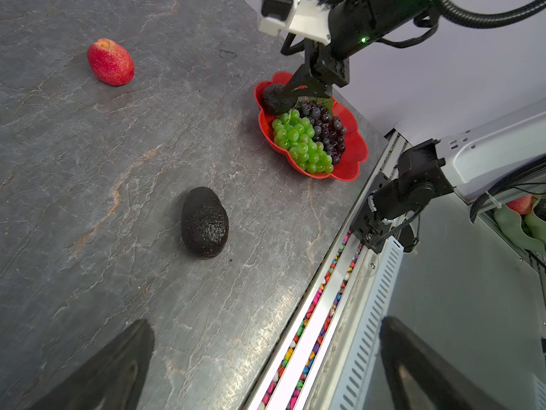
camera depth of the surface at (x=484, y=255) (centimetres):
59.9
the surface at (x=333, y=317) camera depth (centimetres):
34.8
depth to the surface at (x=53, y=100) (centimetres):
29.5
